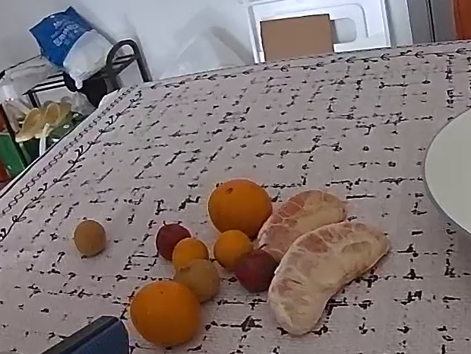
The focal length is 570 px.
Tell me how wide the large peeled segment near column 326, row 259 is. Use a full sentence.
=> The width across the large peeled segment near column 326, row 259 works out to 0.039 m.
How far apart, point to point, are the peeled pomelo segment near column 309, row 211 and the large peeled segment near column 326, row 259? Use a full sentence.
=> The peeled pomelo segment near column 309, row 211 and the large peeled segment near column 326, row 259 are 0.051 m apart.
